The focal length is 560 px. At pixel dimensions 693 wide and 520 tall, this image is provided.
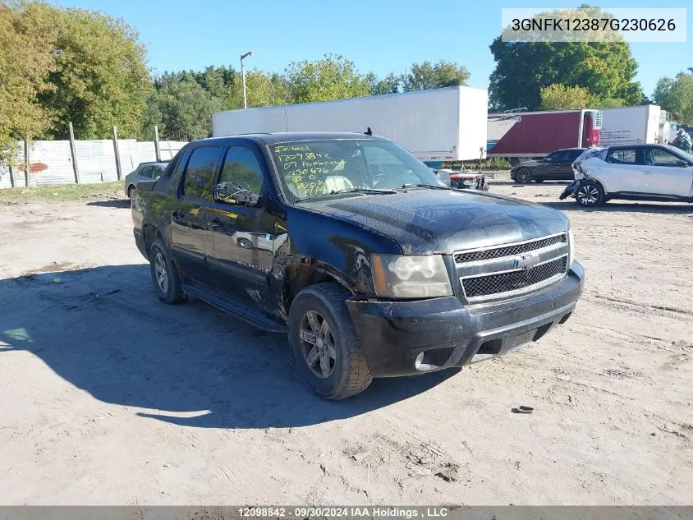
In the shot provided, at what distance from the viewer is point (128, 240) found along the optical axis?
37.9ft

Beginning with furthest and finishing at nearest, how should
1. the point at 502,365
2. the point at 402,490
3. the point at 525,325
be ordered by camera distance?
the point at 502,365
the point at 525,325
the point at 402,490

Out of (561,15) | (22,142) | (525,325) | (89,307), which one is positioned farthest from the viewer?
(561,15)

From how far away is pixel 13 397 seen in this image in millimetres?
4271

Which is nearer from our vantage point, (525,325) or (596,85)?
(525,325)

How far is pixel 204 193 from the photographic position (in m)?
5.40

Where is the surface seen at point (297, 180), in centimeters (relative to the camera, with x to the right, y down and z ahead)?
(-39, -64, 451)

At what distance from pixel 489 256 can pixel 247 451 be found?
1925 millimetres

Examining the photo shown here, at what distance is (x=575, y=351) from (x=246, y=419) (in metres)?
2.79

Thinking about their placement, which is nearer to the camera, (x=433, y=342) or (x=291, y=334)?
(x=433, y=342)

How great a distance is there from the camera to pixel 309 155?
4.73 meters

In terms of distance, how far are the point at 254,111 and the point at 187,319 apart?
23.0 m

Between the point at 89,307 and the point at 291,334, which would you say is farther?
the point at 89,307

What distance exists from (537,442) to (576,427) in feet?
1.11

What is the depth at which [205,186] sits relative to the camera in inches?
214

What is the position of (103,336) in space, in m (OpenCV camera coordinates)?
(-2.41, 0.76, 5.59)

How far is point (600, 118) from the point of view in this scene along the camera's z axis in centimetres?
3002

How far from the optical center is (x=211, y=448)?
3450mm

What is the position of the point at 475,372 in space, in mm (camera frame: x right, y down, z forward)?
(1010, 879, 4402)

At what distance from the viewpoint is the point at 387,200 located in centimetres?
425

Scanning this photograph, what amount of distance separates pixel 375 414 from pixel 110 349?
278 cm

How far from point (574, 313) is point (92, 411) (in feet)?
14.9

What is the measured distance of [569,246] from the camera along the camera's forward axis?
167 inches
